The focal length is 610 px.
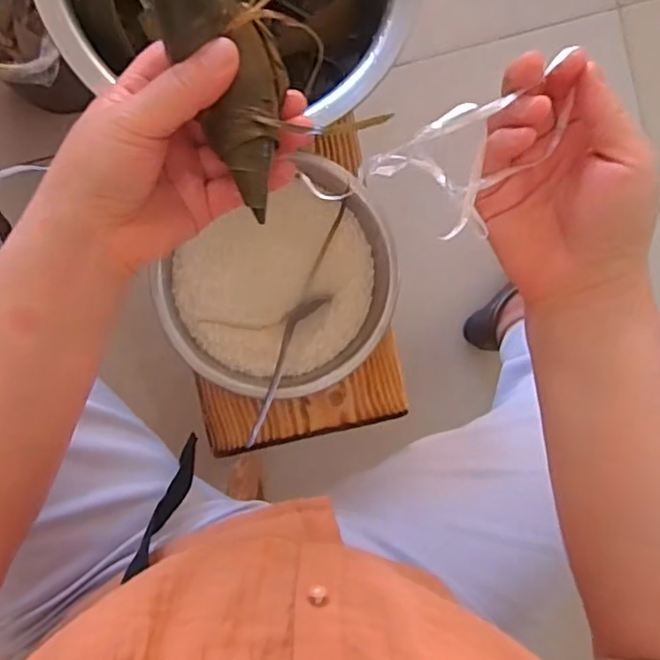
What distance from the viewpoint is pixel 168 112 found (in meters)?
0.267

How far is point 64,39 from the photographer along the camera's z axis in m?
0.403

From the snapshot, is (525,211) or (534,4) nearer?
(525,211)

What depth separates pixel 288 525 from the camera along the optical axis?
39.3cm

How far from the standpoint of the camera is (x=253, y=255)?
516 mm

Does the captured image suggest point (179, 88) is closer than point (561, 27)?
Yes

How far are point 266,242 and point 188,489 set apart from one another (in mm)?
213

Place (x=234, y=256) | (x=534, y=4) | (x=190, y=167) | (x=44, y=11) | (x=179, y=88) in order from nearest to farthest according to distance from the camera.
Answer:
(x=179, y=88), (x=190, y=167), (x=44, y=11), (x=234, y=256), (x=534, y=4)

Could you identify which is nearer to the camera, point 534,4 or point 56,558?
point 56,558

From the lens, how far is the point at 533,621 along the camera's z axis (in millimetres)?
498

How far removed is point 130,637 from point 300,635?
0.288ft

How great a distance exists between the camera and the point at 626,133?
300 mm

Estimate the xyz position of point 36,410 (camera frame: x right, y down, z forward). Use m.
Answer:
(-0.135, 0.037, 0.268)

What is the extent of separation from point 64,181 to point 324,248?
0.929 feet

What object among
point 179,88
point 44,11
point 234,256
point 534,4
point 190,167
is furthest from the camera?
point 534,4

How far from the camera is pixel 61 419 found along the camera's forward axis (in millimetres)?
283

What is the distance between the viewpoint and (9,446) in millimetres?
261

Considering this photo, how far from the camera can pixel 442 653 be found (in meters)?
0.282

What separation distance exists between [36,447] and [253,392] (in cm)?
22.7

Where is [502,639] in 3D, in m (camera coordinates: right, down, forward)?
(0.085, 0.154, 0.301)

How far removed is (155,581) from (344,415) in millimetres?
339

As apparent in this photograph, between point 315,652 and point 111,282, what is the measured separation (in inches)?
7.89

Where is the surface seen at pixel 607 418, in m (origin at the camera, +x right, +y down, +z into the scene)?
(0.138, 0.045, 0.317)
